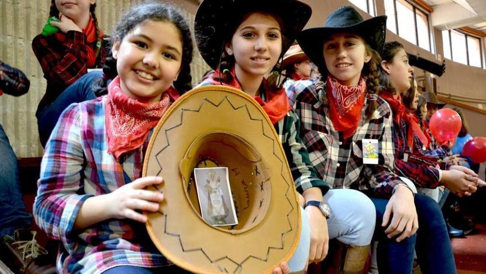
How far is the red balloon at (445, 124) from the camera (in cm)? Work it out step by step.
Edge pixels: (445, 107), (445, 144)
Physical size: about 27.2 cm
Size in pixels = 144 - 107 = 37 px
Focal length: about 390 px
Depth = focal length * physical size / size in pixels = 390 * 27.2 / 37 = 286.7 cm
